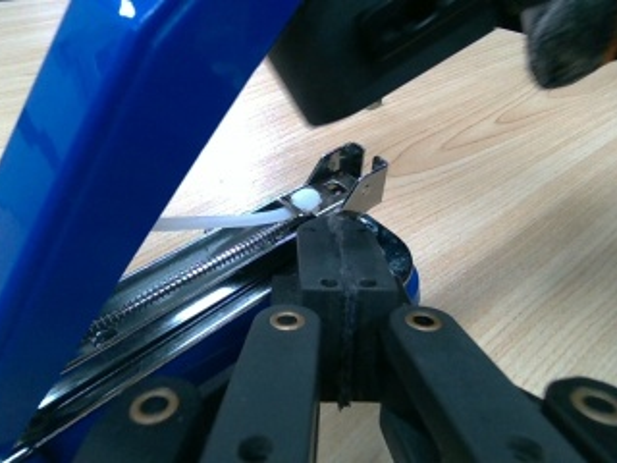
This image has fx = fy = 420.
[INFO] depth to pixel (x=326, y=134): 8.5 in.
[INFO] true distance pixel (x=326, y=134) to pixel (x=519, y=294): 4.7 in.
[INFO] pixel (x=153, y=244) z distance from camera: 5.8 in.
